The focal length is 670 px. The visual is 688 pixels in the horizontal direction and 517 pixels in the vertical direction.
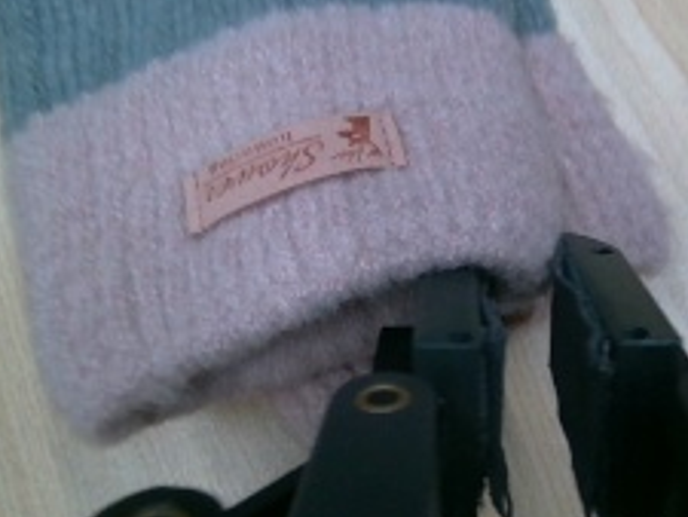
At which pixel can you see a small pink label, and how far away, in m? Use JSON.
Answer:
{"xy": [298, 172], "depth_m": 0.096}

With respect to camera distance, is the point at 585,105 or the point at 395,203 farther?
the point at 585,105

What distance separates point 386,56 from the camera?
4.05 inches

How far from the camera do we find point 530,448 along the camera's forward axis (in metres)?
0.122

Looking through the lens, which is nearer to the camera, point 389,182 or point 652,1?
point 389,182

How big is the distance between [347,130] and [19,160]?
0.067m

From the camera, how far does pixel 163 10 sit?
119 millimetres

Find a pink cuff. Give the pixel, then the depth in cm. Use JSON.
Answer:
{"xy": [316, 227], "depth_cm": 9.3}

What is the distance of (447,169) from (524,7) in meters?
0.068

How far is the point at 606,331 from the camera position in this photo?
0.074m

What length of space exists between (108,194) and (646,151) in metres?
0.103

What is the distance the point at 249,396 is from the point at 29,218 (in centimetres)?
5.2

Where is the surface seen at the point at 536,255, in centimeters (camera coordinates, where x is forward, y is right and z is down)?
(9.3, 2.8, 0.0)

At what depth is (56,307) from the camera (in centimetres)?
10.4

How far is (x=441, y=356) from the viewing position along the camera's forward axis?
0.075 metres

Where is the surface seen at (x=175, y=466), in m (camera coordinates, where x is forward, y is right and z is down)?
(0.116, -0.027, 0.034)

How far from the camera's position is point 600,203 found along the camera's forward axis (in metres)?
0.130

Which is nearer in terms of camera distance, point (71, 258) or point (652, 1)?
point (71, 258)

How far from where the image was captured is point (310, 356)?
10.1 cm
